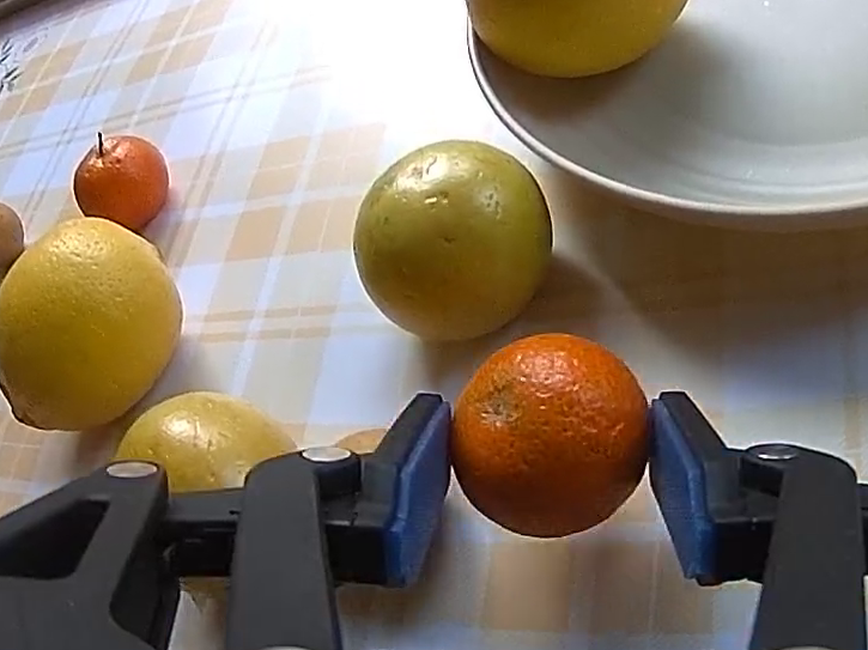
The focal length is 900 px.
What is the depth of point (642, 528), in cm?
17.2
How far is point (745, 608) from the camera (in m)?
0.154
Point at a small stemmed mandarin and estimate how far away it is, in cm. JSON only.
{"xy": [121, 181], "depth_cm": 27.9}
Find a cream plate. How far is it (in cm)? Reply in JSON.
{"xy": [838, 146], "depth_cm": 21.0}
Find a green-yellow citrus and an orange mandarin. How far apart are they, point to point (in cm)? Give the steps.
Green-yellow citrus: at (451, 237), depth ≈ 19.2 cm
Orange mandarin: at (551, 432), depth ≈ 12.5 cm
Gap across the image ≈ 3.2 cm
Depth gap = 19.2 − 12.5 = 6.7 cm
Distance = √(gap across the image² + depth gap²) = √(3.2² + 6.7²) = 7.4 cm
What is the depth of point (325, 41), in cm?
32.4
